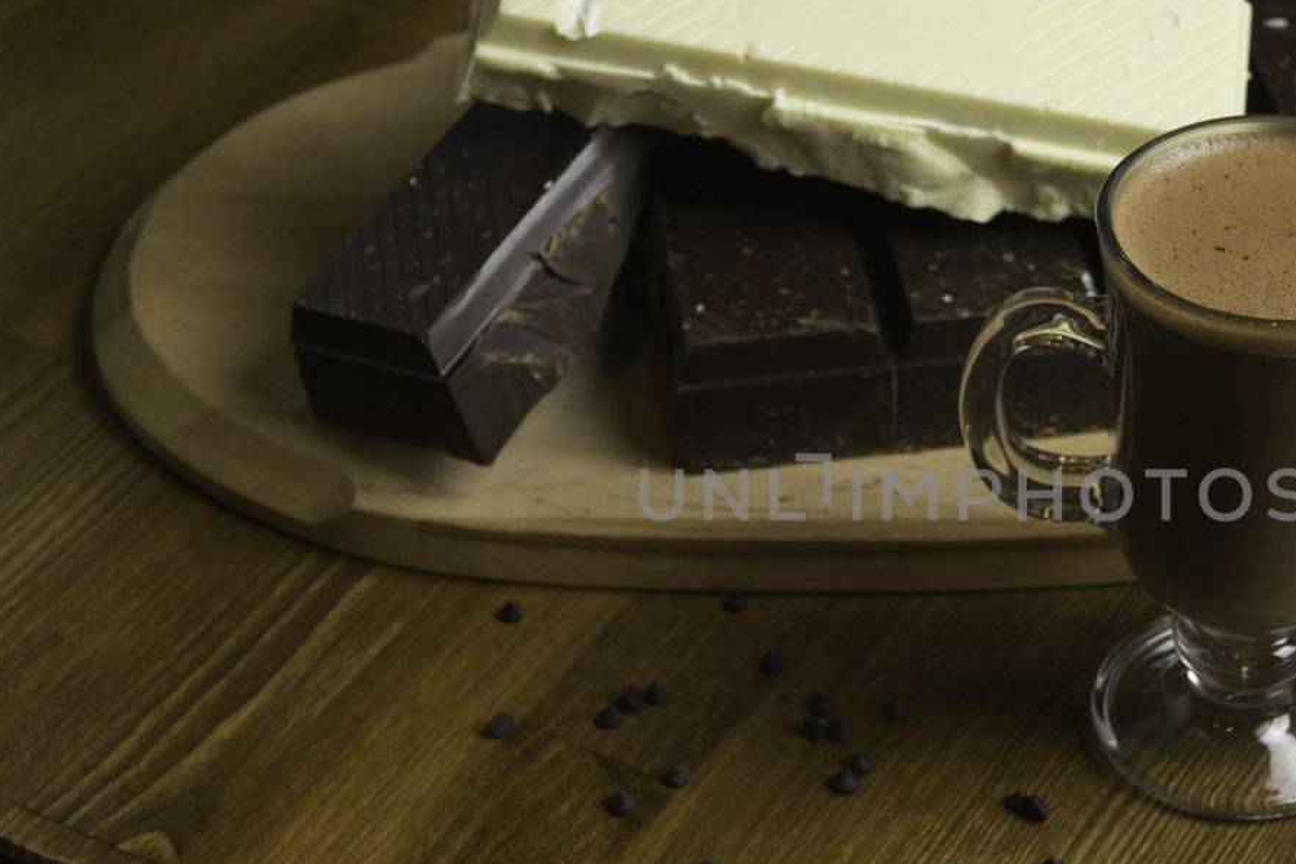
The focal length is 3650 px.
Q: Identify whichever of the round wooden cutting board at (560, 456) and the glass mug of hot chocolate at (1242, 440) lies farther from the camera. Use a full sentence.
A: Given the round wooden cutting board at (560, 456) and the glass mug of hot chocolate at (1242, 440), the farther one from the lens is the round wooden cutting board.
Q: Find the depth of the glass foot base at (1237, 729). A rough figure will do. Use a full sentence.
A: The camera sees the glass foot base at (1237, 729) at a depth of 81 cm.
